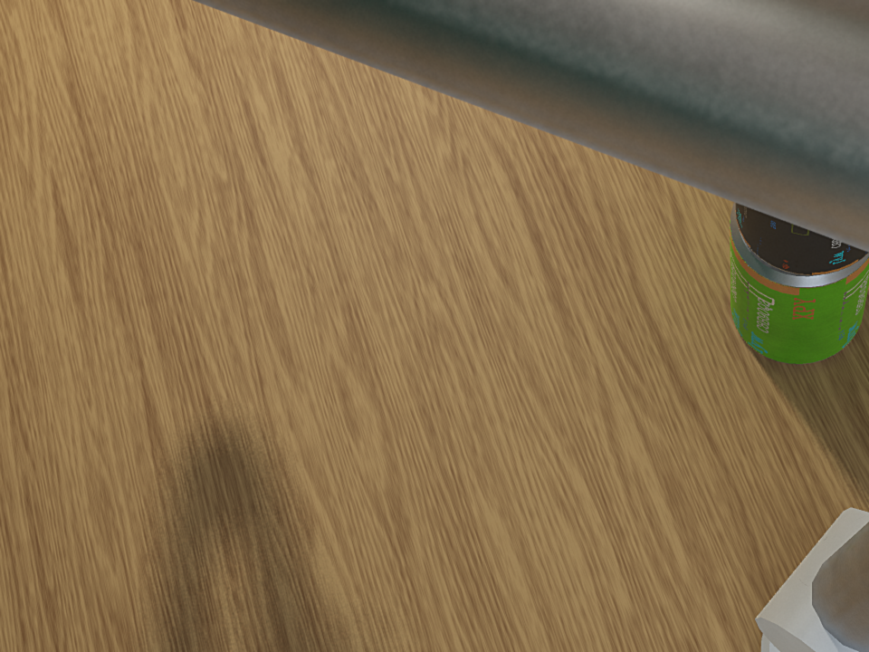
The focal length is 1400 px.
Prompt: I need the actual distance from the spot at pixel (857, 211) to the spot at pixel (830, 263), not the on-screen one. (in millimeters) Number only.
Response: 447

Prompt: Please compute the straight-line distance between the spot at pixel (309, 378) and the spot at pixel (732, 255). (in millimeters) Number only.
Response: 269

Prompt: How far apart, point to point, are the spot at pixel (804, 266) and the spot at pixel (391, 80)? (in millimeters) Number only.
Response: 348

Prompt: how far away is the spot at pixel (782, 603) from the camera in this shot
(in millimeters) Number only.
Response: 597

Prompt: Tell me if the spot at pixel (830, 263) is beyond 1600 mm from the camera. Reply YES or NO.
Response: NO.

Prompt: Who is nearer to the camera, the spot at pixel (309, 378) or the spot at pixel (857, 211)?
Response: spot at pixel (857, 211)

